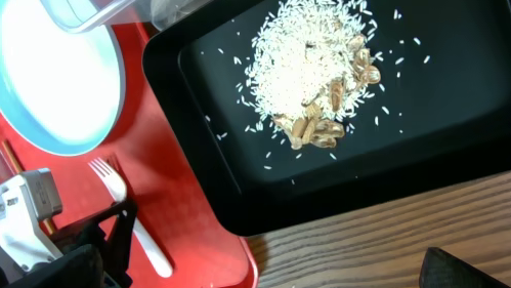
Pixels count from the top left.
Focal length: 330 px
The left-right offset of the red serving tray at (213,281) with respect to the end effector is 5.5 centimeters to the left.
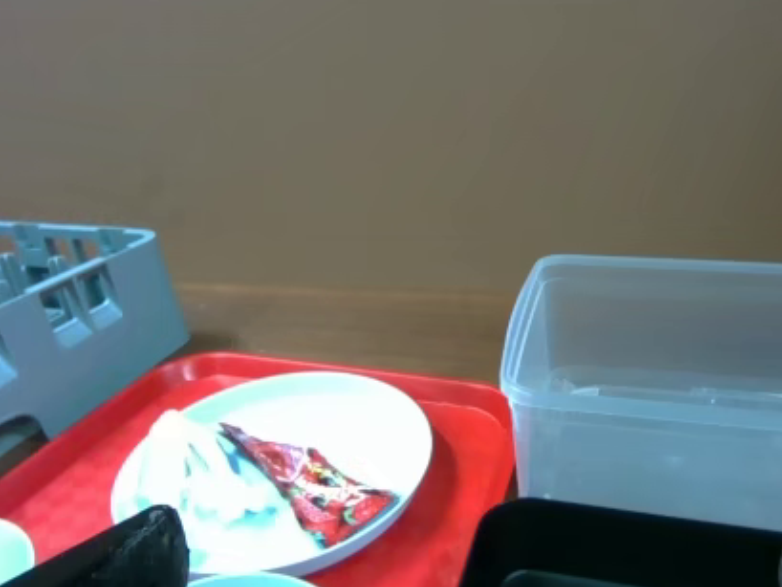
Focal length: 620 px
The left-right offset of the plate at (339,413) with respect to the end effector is 10.4 centimeters to the left.
